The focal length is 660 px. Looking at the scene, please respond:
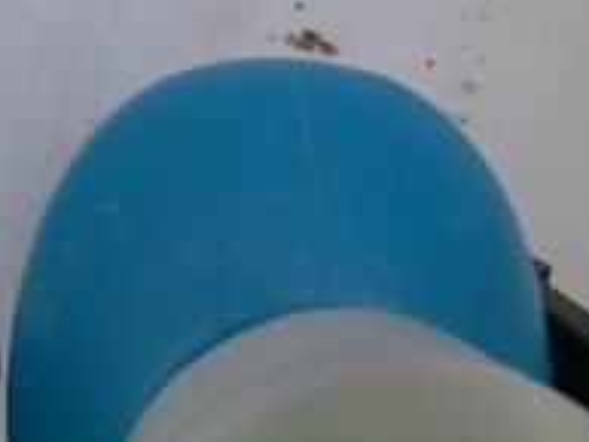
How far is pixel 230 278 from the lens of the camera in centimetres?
7.6

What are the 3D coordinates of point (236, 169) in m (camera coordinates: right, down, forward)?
(-0.008, -0.006, 0.083)

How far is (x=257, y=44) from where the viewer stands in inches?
8.61

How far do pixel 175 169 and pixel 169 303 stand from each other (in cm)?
1.8

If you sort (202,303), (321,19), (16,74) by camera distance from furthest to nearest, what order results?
(321,19), (16,74), (202,303)

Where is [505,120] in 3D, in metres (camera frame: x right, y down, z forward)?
(0.067, -0.033, 0.240)

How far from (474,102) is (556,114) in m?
0.028

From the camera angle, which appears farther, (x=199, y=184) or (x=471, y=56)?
(x=471, y=56)

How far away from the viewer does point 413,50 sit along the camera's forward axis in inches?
9.08

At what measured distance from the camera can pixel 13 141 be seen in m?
0.203

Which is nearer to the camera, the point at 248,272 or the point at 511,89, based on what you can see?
the point at 248,272

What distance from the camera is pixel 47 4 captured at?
0.663 ft

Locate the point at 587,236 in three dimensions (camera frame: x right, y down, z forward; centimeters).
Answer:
(9.7, 0.6, 25.1)

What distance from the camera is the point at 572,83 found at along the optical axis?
0.244 meters

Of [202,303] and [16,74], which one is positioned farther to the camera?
[16,74]

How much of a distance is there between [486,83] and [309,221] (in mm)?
173

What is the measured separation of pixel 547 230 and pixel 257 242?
0.625 feet

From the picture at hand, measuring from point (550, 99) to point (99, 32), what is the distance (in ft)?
0.491

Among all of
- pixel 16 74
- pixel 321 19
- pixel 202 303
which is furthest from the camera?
pixel 321 19

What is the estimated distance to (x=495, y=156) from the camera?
241 millimetres

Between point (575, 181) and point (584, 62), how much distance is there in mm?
39

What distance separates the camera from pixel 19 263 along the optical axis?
20.7cm

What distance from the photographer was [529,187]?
0.245 meters
